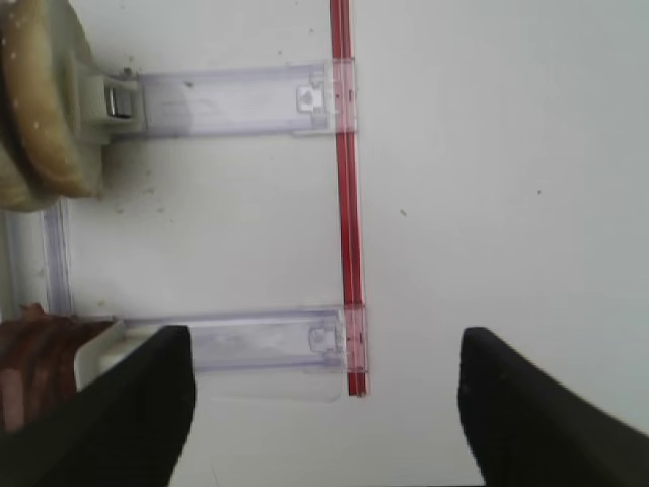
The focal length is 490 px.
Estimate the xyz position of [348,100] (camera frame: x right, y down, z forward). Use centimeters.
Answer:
(1.1, -6.8, 26.6)

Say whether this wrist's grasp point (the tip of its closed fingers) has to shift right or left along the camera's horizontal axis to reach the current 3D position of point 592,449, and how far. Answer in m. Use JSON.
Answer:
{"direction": "right", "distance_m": 0.037}

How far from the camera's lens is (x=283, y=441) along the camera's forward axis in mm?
285

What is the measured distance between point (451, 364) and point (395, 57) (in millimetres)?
171

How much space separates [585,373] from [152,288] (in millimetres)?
246

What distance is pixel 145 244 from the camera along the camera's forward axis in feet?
0.91

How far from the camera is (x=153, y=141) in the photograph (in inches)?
10.67

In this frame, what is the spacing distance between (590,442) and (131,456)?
0.243 ft

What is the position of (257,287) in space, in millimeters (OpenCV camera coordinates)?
(-39, 33, 277)

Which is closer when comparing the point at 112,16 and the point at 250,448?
the point at 112,16

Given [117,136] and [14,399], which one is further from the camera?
[117,136]

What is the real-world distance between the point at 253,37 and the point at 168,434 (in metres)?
0.22

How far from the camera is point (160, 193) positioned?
27.4 centimetres

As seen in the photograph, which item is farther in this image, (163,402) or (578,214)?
(578,214)

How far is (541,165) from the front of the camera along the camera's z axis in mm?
267

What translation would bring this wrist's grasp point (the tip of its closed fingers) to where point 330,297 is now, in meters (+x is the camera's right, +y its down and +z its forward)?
(0.002, 0.006, 0.157)

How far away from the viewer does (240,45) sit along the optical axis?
265mm

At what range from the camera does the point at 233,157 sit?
0.889 ft

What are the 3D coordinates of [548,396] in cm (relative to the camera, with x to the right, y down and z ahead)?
(3.8, 2.9, 8.6)

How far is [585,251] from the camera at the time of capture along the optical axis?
0.889 feet

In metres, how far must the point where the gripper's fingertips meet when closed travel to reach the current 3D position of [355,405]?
0.18

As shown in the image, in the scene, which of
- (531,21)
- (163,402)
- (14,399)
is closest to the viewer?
(163,402)

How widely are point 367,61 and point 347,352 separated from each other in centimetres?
16.0

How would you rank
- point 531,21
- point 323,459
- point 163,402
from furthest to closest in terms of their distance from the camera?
point 323,459
point 531,21
point 163,402

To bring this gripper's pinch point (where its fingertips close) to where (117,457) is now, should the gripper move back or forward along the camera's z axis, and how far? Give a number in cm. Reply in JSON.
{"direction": "back", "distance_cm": 3.8}

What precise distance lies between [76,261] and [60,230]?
19mm

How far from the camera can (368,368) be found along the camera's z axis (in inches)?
11.01
